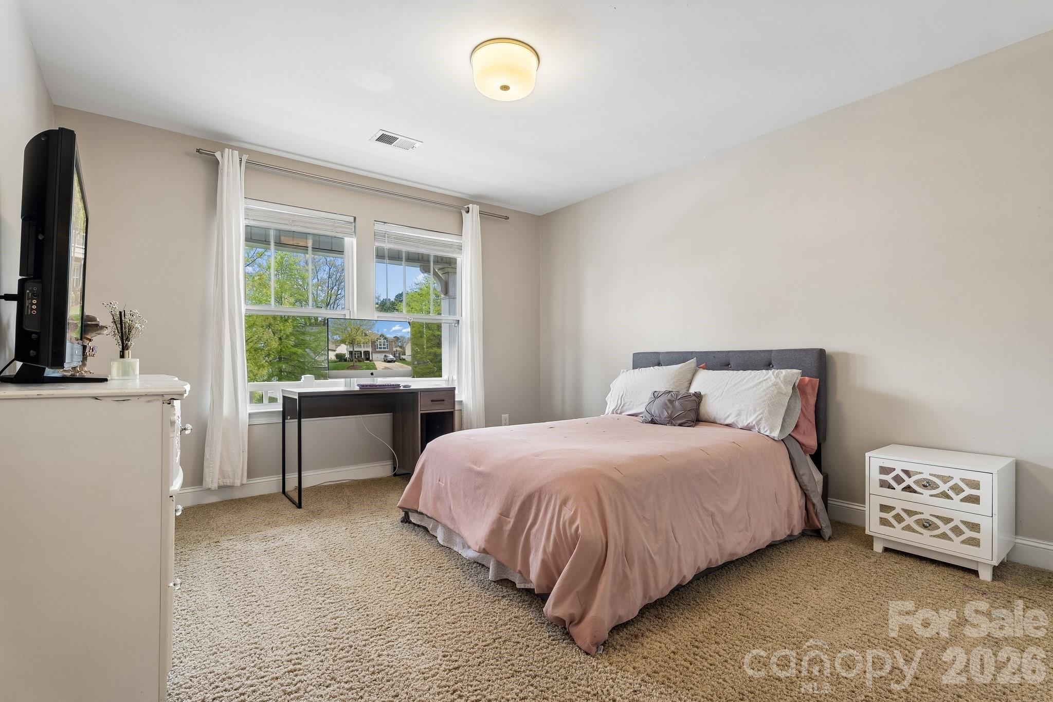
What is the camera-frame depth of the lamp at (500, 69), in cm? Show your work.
Opposite edges: (470, 62), (540, 62)
Physical size across the line of sight: about 34.5 cm
Size in pixels = 540 - 470 = 70 px
Focal length: about 470 px
Depth = focal length * physical size / size in pixels = 470 * 34.5 / 70 = 231.6 cm
